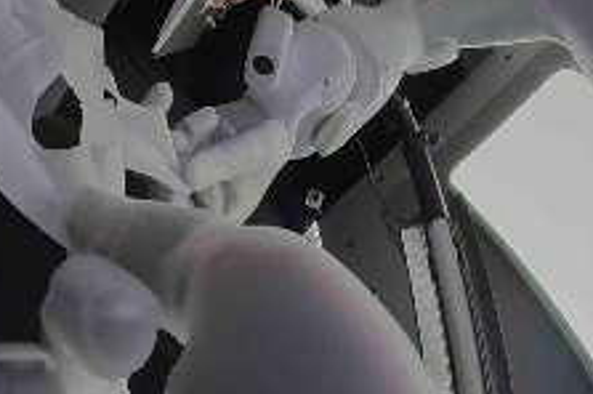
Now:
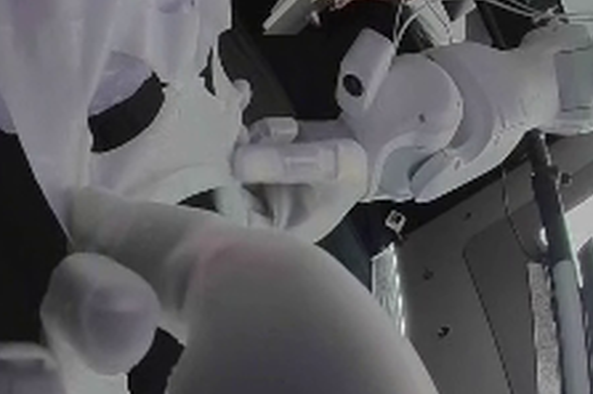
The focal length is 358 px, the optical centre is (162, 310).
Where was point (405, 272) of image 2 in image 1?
[329, 246]
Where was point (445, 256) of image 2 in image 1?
[366, 223]
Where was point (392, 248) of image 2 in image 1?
[315, 226]
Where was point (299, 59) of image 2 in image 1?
[198, 68]
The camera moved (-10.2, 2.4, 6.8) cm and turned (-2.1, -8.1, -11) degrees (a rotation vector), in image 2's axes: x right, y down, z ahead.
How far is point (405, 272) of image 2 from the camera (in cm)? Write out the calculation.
In image 1: (329, 246)
Lens distortion: too large to triangulate
Depth ≈ 241.9 cm
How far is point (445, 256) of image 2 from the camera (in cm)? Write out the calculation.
In image 1: (366, 223)
Lens distortion: too large to triangulate
Depth ≈ 214.0 cm
